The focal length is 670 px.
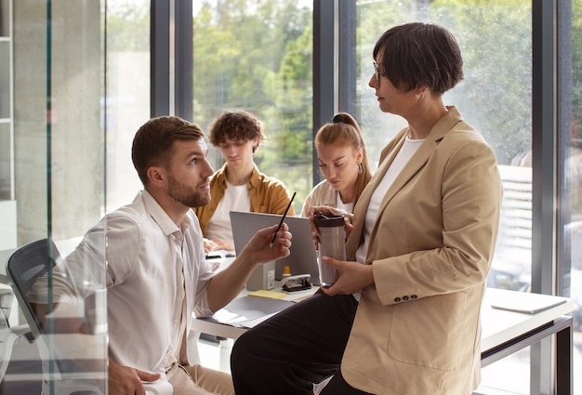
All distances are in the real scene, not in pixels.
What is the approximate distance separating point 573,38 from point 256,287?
2130 millimetres

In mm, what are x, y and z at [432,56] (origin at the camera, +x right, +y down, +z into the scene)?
(385, -384, 1811)

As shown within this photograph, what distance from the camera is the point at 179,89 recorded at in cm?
506

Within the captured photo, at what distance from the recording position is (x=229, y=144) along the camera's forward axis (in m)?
4.00

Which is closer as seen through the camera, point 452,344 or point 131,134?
point 452,344

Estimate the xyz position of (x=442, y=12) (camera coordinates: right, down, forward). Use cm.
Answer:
(88, -108, 389)

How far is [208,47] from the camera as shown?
4.98 metres

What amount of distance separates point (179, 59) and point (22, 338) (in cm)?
429

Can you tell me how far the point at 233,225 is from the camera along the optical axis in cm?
274

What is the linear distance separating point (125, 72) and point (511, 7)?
2.72 meters

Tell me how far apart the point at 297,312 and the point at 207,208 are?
2109 mm

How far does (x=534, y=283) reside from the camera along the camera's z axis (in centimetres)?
355

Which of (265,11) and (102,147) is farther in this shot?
(265,11)

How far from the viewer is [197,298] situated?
2193 millimetres

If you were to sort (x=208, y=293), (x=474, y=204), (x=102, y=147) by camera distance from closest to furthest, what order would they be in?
(x=102, y=147)
(x=474, y=204)
(x=208, y=293)

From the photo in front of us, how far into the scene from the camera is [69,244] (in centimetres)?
79

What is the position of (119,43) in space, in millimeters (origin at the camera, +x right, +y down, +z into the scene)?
(-1239, -1115, 4816)

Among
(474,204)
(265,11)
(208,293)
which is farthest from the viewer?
(265,11)

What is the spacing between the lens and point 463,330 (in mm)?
1748

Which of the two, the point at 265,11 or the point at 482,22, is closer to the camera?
the point at 482,22

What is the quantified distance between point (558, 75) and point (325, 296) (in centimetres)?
215

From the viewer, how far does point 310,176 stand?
452cm

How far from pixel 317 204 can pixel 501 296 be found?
1.20 meters
